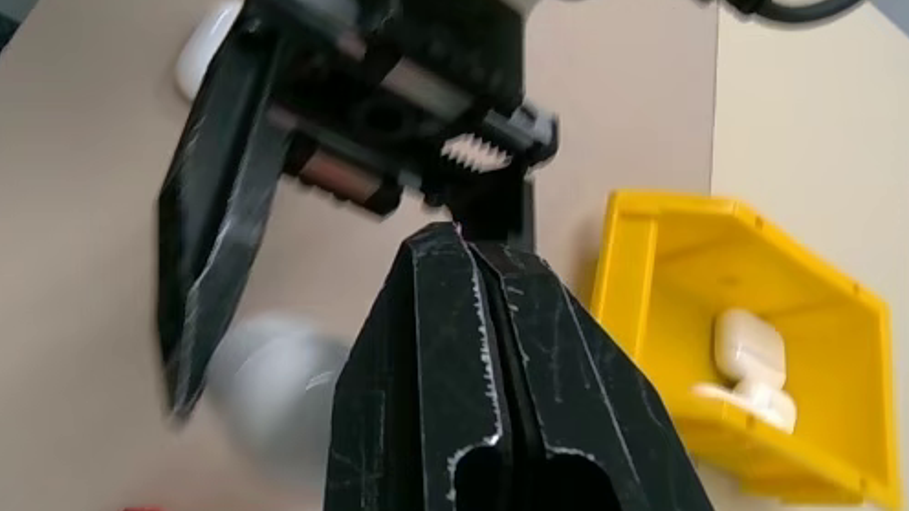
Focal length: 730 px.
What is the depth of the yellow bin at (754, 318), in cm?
37.6
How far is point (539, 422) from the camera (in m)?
0.061
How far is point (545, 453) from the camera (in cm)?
5.9
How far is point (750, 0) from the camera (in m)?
0.153
